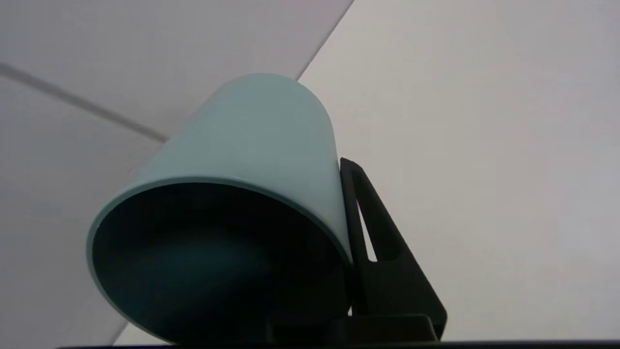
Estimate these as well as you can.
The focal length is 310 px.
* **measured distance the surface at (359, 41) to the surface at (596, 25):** 224 millimetres.
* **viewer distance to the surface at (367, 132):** 350 millimetres.
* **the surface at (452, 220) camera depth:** 288 millimetres.
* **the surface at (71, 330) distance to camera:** 405 millimetres.
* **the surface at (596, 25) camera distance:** 281 millimetres.
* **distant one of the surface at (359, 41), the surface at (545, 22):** The surface at (359, 41).
